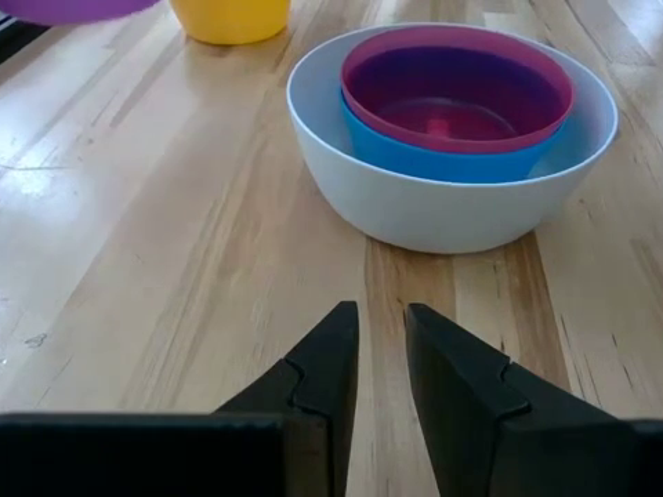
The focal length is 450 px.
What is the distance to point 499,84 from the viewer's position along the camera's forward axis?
0.27m

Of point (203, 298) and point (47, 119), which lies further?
point (47, 119)

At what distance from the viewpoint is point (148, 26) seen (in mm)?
436

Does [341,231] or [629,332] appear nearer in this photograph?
[629,332]

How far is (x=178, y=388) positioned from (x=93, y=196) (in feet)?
0.47

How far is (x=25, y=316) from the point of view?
0.21 metres

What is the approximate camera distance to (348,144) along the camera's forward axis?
0.27 m

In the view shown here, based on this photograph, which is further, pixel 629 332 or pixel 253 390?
pixel 629 332

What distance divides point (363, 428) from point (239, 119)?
0.23m

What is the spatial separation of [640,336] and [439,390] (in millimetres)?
159

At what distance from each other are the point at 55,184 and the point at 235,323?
0.525 feet

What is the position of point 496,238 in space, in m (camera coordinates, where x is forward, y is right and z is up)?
(0.203, 0.076, 0.005)

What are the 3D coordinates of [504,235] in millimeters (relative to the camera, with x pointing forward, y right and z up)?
(203, 80, 6)

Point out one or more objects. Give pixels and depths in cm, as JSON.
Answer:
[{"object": "largest bowl", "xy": [452, 193], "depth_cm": 17.3}]

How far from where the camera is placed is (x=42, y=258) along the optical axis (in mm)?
231

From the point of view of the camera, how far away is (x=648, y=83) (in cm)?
33.9

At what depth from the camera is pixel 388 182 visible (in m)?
0.18

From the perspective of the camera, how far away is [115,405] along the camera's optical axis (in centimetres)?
17.6
